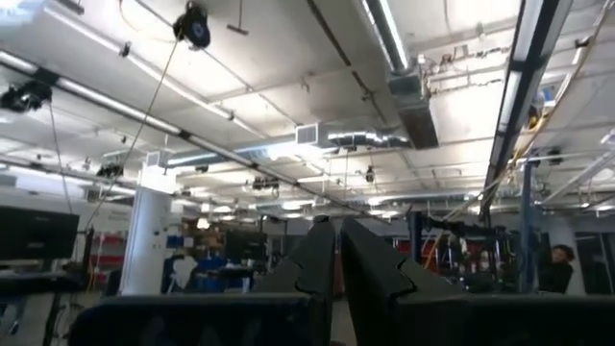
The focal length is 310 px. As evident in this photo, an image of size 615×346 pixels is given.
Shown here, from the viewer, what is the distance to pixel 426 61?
2.645 metres

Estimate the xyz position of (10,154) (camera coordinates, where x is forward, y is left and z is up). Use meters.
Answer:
(4.252, 4.144, 0.299)

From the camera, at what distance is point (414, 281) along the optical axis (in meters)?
0.063

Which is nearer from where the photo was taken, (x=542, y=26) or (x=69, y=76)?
(x=542, y=26)

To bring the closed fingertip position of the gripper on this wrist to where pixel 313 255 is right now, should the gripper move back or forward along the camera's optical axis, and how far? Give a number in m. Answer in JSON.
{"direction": "back", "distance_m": 0.034}

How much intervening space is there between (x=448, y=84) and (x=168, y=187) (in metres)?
4.001

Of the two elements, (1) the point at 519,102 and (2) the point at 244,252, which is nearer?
(1) the point at 519,102

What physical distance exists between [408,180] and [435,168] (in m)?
0.518

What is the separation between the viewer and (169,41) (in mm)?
2492

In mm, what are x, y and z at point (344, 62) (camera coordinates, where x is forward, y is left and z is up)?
(2719, -299, 989)

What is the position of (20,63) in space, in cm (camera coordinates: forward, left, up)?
(249.9, 234.8, 90.8)

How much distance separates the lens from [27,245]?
2.772 meters

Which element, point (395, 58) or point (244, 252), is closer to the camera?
point (395, 58)

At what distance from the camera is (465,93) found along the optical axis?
3022 millimetres

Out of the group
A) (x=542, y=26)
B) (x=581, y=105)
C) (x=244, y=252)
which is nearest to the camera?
(x=542, y=26)

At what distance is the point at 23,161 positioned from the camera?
4329mm

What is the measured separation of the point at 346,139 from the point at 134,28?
7.505 feet

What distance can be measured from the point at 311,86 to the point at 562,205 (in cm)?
403.8

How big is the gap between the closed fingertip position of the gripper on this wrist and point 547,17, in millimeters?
2195

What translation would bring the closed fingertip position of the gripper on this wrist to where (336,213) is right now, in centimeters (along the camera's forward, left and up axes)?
(505.7, -42.8, -60.9)

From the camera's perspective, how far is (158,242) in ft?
15.415

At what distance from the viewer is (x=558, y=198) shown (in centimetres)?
443.8

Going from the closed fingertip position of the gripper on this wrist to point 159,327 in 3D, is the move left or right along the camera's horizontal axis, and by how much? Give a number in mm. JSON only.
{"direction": "left", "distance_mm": 28}

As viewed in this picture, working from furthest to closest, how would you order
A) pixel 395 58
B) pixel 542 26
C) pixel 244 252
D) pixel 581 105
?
1. pixel 244 252
2. pixel 581 105
3. pixel 395 58
4. pixel 542 26

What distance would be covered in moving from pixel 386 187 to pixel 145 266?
3942mm

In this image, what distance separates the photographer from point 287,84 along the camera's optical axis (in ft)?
9.893

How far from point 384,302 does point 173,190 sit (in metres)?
5.153
